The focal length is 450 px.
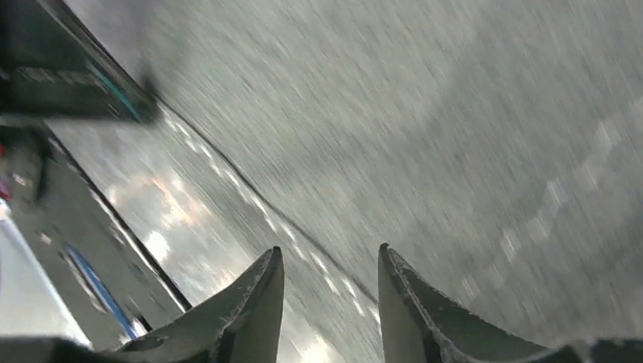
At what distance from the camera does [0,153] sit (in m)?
0.419

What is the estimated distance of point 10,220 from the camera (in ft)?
1.430

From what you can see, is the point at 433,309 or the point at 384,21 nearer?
the point at 433,309

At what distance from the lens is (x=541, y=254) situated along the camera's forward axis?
15.1 centimetres

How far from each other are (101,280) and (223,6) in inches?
8.94

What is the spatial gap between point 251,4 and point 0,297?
44.9 centimetres

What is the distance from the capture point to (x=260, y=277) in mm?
111

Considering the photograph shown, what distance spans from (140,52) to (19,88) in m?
0.078

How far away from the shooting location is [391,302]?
0.105m

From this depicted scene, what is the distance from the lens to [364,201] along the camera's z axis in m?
0.192

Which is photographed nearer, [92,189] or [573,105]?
[573,105]

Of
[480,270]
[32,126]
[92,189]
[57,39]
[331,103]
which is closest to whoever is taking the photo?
[480,270]

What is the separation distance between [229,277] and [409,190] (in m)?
0.124

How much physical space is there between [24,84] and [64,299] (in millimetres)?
222

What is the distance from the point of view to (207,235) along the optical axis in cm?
26.1

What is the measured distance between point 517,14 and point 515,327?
10.9 centimetres

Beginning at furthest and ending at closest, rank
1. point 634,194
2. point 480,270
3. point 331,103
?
1. point 331,103
2. point 480,270
3. point 634,194

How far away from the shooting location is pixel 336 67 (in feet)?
0.642

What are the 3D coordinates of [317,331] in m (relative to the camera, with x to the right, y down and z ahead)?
(-0.002, 0.073, 0.215)

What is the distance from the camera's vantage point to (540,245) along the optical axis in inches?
5.94

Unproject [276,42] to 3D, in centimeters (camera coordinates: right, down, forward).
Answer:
(-2.1, -6.5, 21.7)

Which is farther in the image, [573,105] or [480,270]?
[480,270]

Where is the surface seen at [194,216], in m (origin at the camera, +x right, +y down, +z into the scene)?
(-0.074, 0.021, 0.267)
